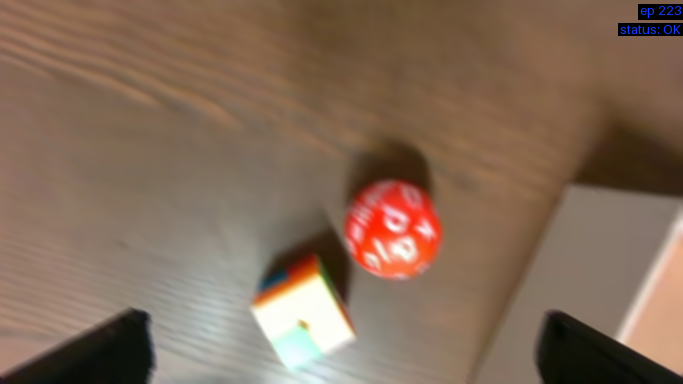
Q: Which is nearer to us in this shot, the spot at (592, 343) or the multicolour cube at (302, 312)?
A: the spot at (592, 343)
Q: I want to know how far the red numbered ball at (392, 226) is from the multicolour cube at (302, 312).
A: 7.9 cm
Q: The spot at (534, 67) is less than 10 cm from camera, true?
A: no
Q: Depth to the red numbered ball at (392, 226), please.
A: 24.4 cm
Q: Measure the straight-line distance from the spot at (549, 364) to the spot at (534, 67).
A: 27.0 cm
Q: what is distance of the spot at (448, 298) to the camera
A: 31.8 cm
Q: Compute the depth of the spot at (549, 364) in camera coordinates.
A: 9.3 cm
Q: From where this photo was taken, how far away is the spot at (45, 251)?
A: 28.6 cm
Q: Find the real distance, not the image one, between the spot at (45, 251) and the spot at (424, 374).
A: 30.1 cm
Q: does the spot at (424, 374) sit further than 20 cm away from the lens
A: yes
